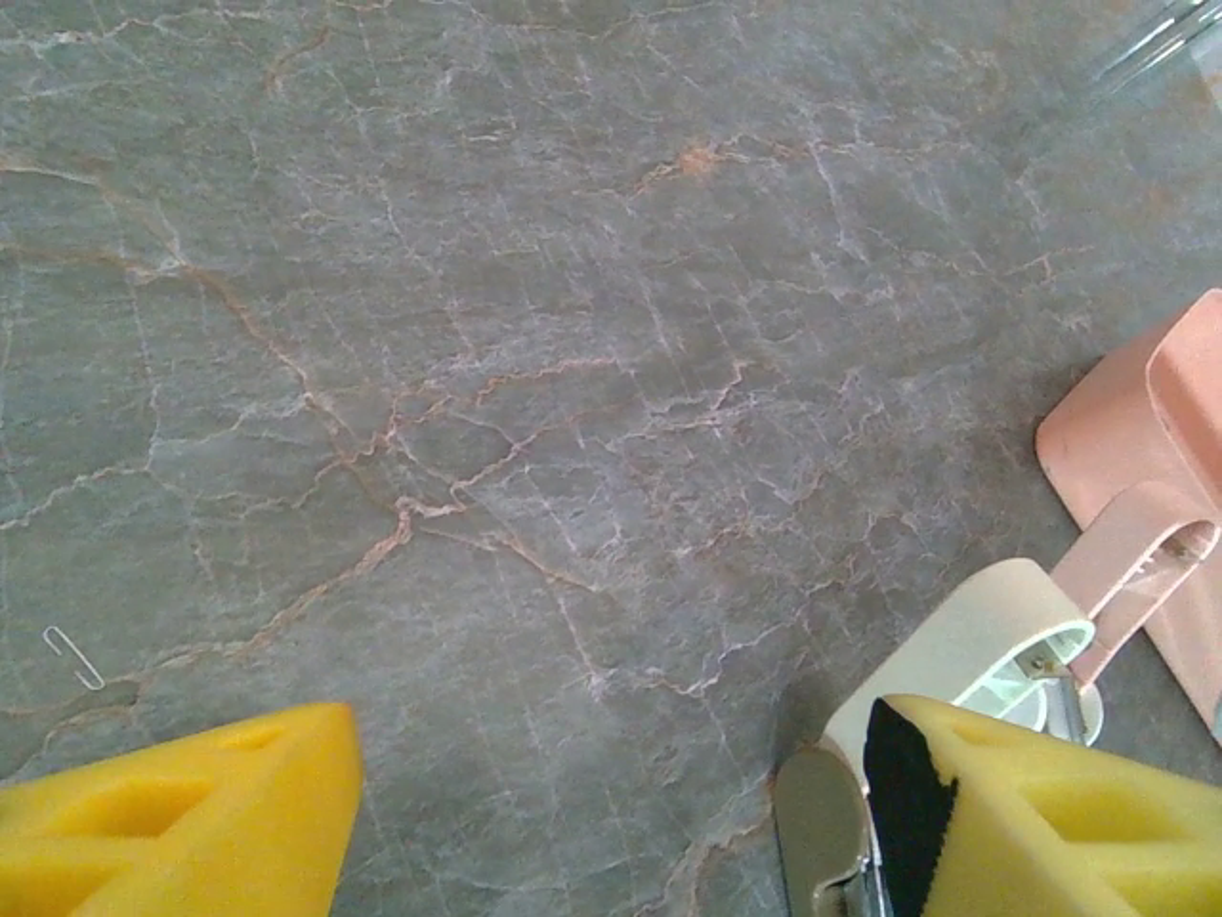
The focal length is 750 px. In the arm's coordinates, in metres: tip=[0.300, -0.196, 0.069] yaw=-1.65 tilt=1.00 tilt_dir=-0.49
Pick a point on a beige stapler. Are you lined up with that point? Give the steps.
Beige stapler: pixel (955, 660)
Where the gripper would land if lowered straight down: (451, 760)
Error right in the picture ≈ 0.074 m
Error up in the picture ≈ 0.015 m
Picture right, in the arm's axes = (cos(yaw), sin(yaw)) = (cos(-1.65), sin(-1.65)) = (-0.079, -0.997)
Picture up, in the arm's axes = (-sin(yaw), cos(yaw)) = (0.997, -0.079)
Move = error right * picture right + error up * picture up = 0.074 * (-0.079, -0.997) + 0.015 * (0.997, -0.079) = (0.009, -0.075) m
Target = tip + move = (0.300, -0.196) + (0.009, -0.075) = (0.309, -0.271) m
Distance to move = sqrt(0.009^2 + (-0.075)^2) = 0.076 m
Lined up (within 0.02 m)? 0.076 >= 0.02, so no
